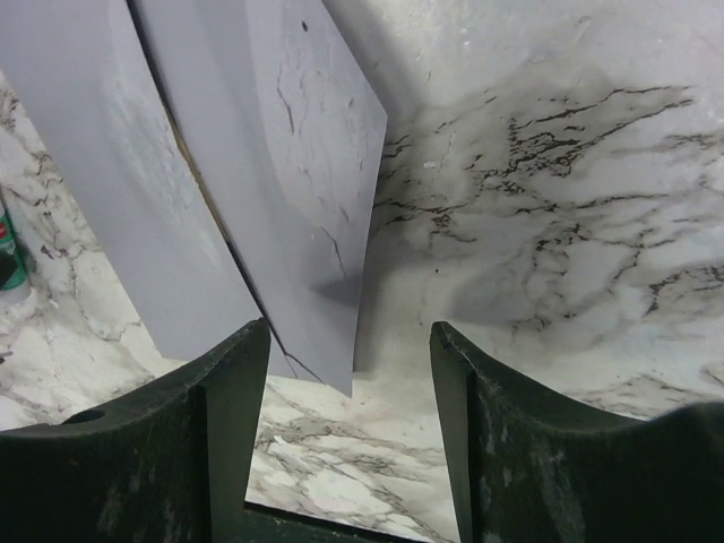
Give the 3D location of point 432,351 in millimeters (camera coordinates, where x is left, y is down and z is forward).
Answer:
(-22, 25, 146)

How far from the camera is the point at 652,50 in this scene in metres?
0.097

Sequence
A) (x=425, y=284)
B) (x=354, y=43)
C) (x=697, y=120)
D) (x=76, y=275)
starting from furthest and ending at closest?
(x=76, y=275) > (x=425, y=284) > (x=354, y=43) > (x=697, y=120)

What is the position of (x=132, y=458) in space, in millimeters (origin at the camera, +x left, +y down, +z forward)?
(34, 27, 64)

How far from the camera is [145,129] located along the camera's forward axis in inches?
6.64

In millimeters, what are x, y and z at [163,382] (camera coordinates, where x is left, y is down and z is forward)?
(44, 23, 95)

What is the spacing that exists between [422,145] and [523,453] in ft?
0.303

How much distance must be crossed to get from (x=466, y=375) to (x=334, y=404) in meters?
0.128

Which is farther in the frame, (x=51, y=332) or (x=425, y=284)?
(x=51, y=332)

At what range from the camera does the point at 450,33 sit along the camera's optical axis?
0.111 metres

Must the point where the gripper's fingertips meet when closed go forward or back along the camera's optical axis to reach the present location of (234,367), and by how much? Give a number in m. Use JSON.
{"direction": "back", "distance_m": 0.038}

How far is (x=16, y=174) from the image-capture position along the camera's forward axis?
8.65 inches

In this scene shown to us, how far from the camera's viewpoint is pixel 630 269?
123mm

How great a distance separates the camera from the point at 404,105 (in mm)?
125

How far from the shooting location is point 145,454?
6.8 centimetres

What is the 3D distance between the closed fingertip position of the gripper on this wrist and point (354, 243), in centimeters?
3.1

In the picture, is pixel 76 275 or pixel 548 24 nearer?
pixel 548 24

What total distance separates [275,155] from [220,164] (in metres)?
0.026

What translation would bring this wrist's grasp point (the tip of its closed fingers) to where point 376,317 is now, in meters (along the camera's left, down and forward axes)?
(-0.010, -0.003, 0.023)

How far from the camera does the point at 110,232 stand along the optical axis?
0.690 ft

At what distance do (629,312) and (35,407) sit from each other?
1.585ft

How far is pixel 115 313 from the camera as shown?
25.2cm

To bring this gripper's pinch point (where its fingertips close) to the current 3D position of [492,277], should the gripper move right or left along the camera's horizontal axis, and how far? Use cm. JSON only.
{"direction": "right", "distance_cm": 4.7}

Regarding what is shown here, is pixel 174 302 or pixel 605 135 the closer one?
pixel 605 135

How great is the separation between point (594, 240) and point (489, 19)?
0.064 metres

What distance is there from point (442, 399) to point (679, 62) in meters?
0.099

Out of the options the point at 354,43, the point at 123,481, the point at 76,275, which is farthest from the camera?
the point at 76,275
